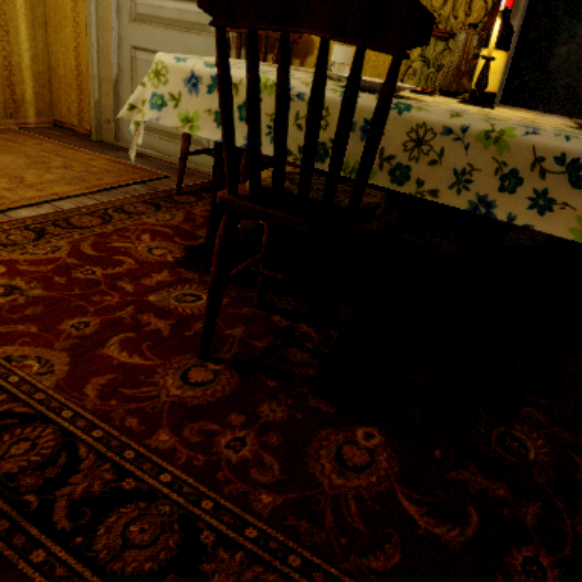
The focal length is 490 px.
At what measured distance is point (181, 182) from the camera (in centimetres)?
311

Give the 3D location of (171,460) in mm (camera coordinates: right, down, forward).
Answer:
(-288, 417, 1245)

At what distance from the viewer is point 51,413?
1.35 m

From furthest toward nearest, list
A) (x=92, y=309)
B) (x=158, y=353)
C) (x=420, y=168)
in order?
1. (x=92, y=309)
2. (x=158, y=353)
3. (x=420, y=168)

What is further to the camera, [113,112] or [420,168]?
[113,112]

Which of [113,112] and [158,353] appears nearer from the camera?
[158,353]

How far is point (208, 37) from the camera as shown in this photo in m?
3.40

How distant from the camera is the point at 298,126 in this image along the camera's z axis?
1.59 metres

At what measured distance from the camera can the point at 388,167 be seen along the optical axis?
1467 millimetres

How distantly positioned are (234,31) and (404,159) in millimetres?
2116

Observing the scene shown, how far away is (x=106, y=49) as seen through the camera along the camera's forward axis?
12.7 feet

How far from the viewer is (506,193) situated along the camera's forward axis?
131 cm

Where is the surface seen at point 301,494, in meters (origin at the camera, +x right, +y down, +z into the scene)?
(0.03, 0.49, 1.19)

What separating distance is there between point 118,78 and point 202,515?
380 centimetres

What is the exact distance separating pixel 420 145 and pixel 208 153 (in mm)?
2046

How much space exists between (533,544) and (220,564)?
2.37 ft

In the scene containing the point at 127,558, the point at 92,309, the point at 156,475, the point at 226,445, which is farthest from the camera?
the point at 92,309

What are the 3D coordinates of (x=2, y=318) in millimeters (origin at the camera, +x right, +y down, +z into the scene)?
(-951, 89, 1712)

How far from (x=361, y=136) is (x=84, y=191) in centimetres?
205

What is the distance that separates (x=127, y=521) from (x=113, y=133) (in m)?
3.70

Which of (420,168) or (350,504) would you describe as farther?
(420,168)

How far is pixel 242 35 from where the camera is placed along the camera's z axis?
3.14 m

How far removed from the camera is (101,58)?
12.9 ft
